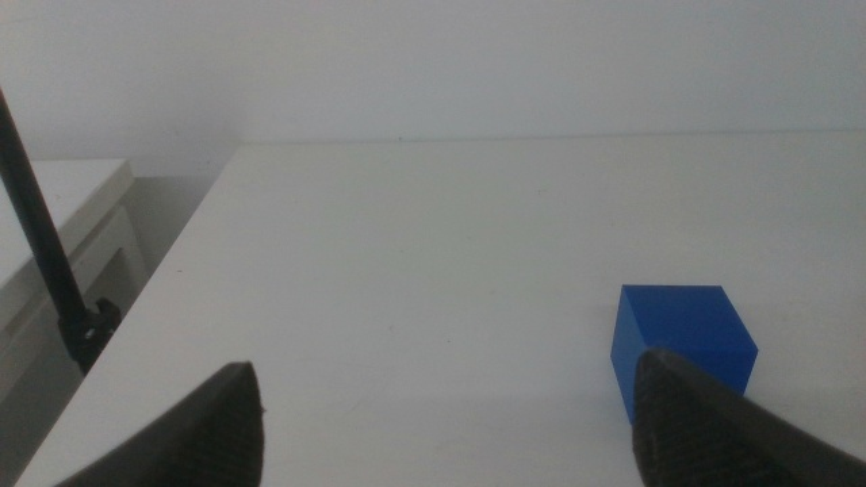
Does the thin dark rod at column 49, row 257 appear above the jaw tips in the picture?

yes

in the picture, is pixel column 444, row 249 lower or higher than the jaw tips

higher

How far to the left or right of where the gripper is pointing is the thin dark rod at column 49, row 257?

left: 10.6 inches

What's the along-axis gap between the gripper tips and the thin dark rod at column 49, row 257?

approximately 11.6 inches

